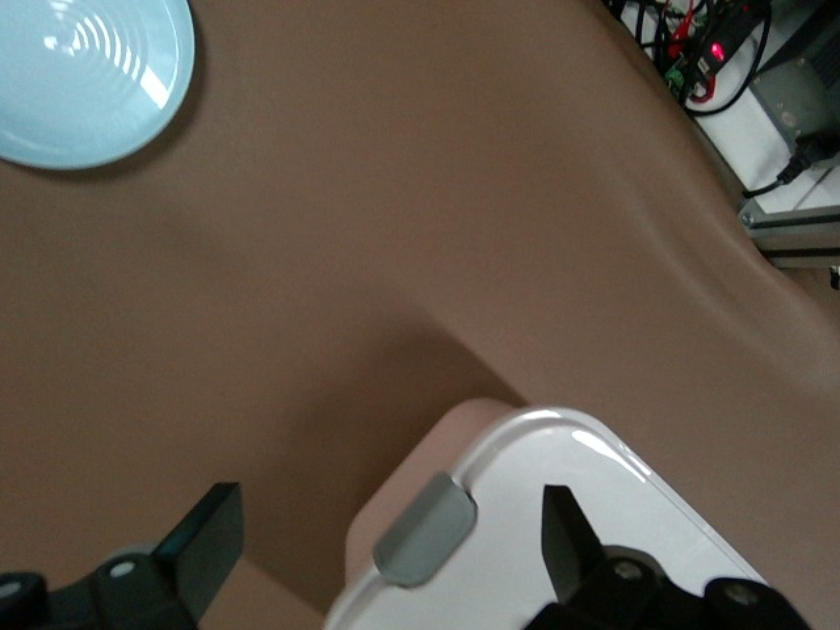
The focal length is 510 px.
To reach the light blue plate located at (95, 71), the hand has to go left.
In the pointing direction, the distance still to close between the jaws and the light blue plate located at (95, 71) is 217 mm.
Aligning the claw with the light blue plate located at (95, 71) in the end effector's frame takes 226 mm to the left and 222 mm up.
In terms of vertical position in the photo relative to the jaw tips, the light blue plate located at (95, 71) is further up.
